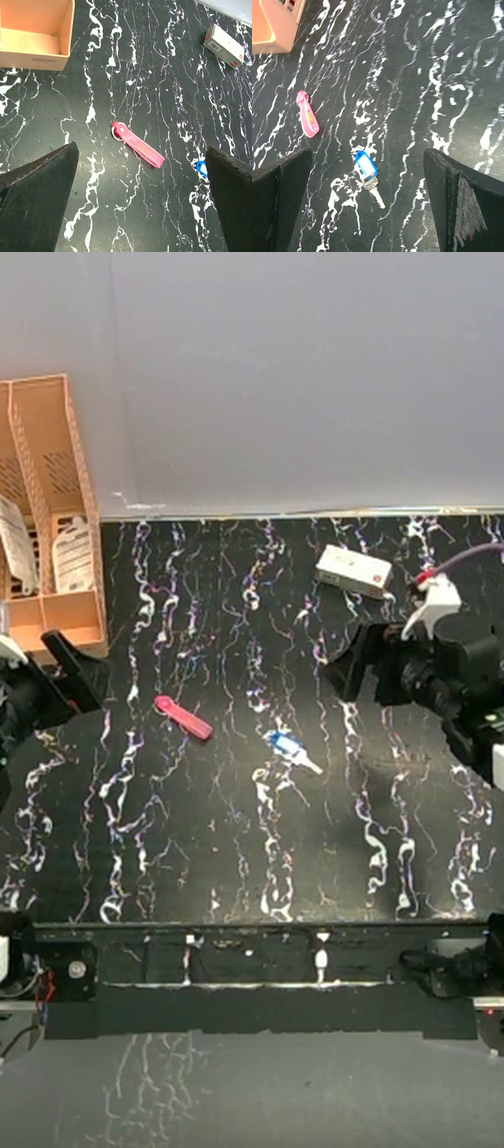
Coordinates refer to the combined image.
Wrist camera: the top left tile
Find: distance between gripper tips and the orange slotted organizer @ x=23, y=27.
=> 0.283 metres
